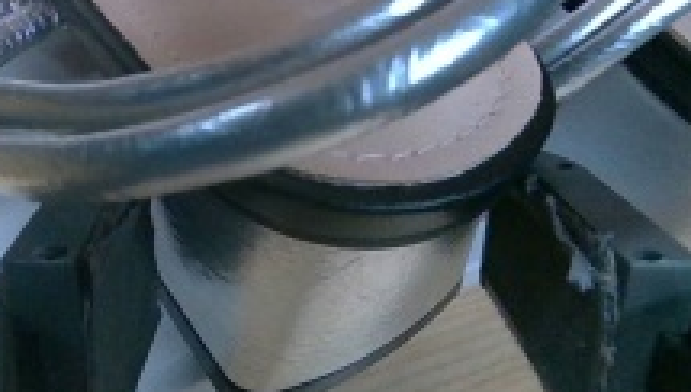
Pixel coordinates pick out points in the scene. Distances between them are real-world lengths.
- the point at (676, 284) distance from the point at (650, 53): 7 centimeters.
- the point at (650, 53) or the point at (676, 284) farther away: The point at (650, 53).
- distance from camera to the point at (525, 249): 9 centimeters.
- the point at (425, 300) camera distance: 9 centimeters.
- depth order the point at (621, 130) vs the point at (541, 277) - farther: The point at (621, 130).
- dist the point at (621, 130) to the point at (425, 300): 6 centimeters.
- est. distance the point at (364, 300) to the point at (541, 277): 2 centimeters.
